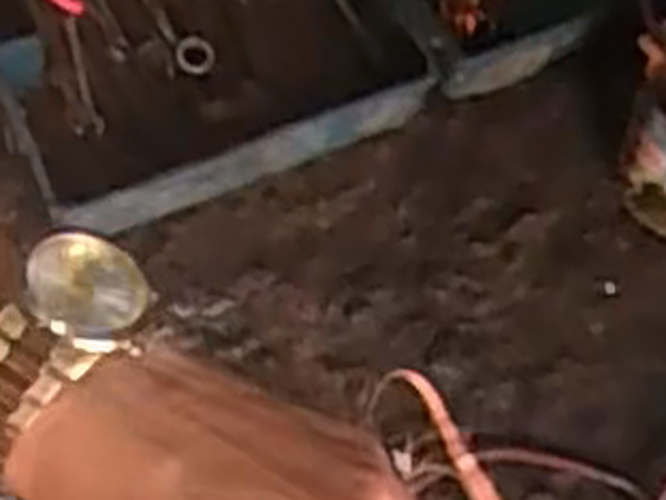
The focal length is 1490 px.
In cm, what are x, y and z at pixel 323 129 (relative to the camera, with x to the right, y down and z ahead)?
(-0.7, -8.2, 101.3)

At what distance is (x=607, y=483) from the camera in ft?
3.116

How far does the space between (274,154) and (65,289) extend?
2.077 feet

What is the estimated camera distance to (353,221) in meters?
1.039

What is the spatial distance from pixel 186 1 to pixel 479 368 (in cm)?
35.9

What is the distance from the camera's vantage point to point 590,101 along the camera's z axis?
1.065 metres

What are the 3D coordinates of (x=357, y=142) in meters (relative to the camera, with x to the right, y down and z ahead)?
(0.017, -0.075, 1.048)

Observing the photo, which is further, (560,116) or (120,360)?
(560,116)

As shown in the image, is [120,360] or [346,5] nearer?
[120,360]

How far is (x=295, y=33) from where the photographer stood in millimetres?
1084

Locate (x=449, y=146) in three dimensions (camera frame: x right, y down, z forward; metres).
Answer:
(0.081, -0.073, 1.064)

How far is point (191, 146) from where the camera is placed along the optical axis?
1.019 m

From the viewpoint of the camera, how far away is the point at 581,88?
1.065 meters

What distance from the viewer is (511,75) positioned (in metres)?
1.067

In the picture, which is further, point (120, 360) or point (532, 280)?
point (532, 280)

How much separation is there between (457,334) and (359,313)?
6.6 cm

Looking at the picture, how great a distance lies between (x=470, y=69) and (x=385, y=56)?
0.073 m

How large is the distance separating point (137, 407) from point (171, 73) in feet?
2.298

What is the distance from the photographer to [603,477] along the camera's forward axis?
95.3 cm

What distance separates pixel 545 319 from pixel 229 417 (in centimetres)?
64.9

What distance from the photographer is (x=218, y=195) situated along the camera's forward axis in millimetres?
1037
